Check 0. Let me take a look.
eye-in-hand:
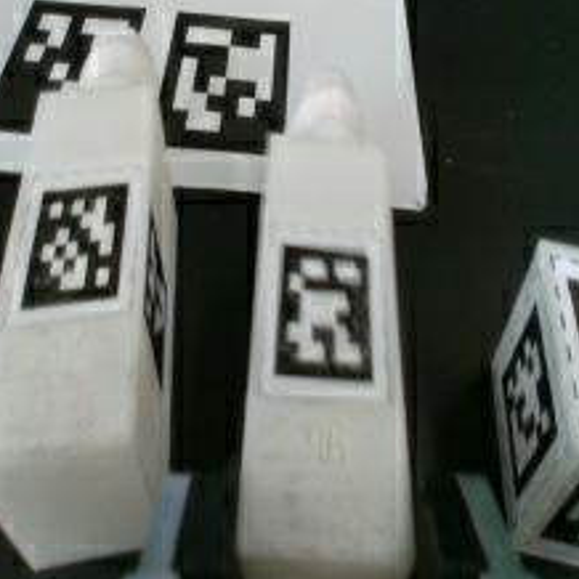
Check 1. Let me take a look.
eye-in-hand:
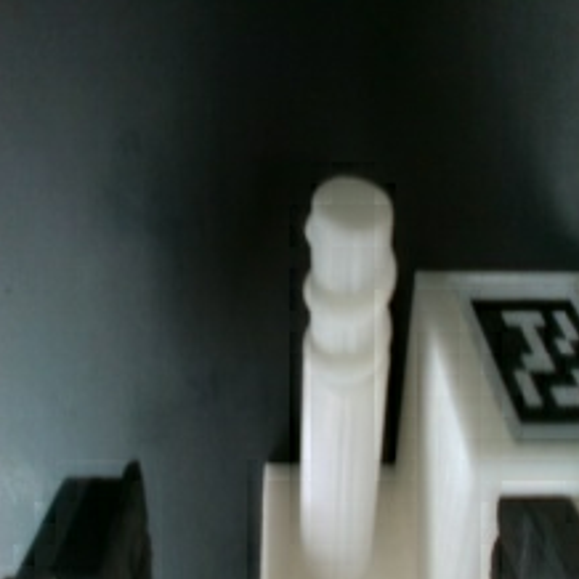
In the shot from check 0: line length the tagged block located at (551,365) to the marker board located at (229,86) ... 4.7 inches
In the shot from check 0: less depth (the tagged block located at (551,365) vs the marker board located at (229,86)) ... the tagged block
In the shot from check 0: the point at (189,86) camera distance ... 6.3 inches
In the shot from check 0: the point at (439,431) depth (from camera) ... 4.4 inches
